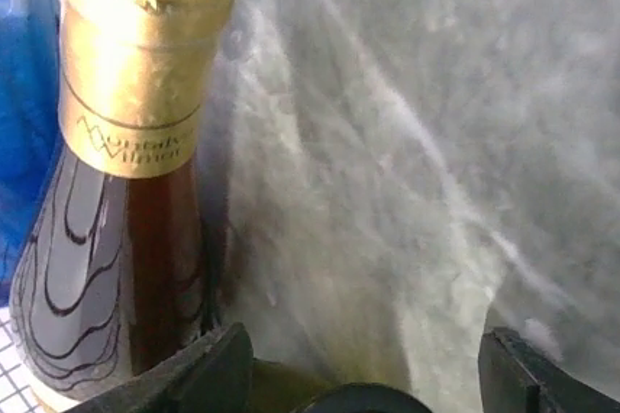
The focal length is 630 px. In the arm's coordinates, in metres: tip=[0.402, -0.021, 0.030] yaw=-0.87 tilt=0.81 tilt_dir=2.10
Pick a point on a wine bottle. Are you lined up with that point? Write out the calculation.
Wine bottle: pixel (109, 281)
Spot straight below the gripper: (434, 294)
Offset right in the image ≈ -0.084 m
Offset up in the image ≈ -0.018 m, after correcting for the viewing angle (in raw pixels, the point is above the landing spot)
Image right, in the arm's axes = (cos(yaw), sin(yaw)) = (cos(-0.87), sin(-0.87)) = (0.645, -0.764)
Image up, in the arm's axes = (-sin(yaw), cos(yaw)) = (0.764, 0.645)
Move = offset right * image right + offset up * image up = -0.084 * (0.645, -0.764) + (-0.018) * (0.764, 0.645) = (-0.068, 0.053) m
Goal = tip + move = (0.402, -0.021) + (-0.068, 0.053) = (0.334, 0.032) m
Distance to move = sqrt((-0.068)^2 + 0.053^2) = 0.086 m
Lined up (within 0.02 m)? 0.086 >= 0.02, so no
